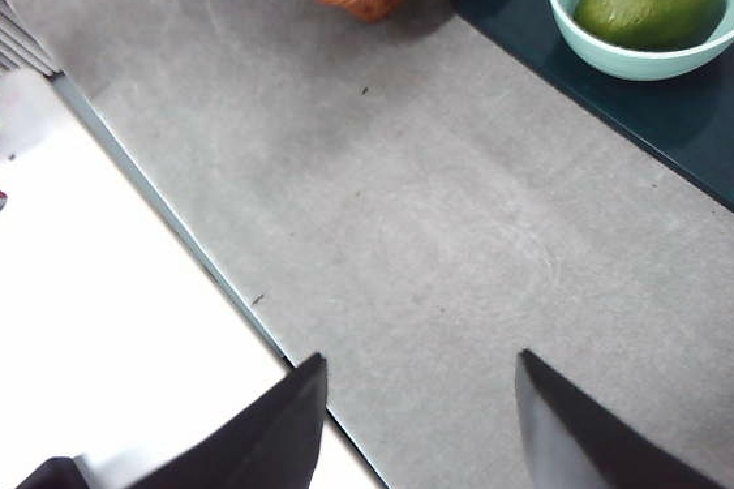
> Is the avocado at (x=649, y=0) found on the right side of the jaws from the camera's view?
Yes.
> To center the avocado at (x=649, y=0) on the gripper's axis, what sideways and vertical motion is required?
Right: 12.6 cm; up: 7.3 cm.
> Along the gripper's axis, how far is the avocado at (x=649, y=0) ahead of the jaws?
24.3 cm.
